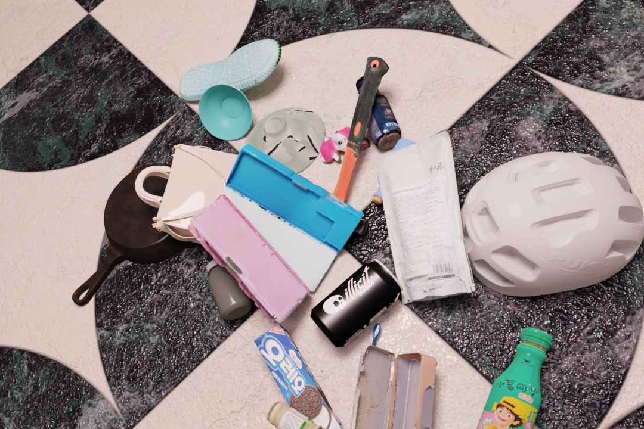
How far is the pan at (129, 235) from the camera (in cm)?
112.6
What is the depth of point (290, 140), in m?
1.076
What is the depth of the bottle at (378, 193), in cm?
100.8
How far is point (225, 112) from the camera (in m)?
1.148
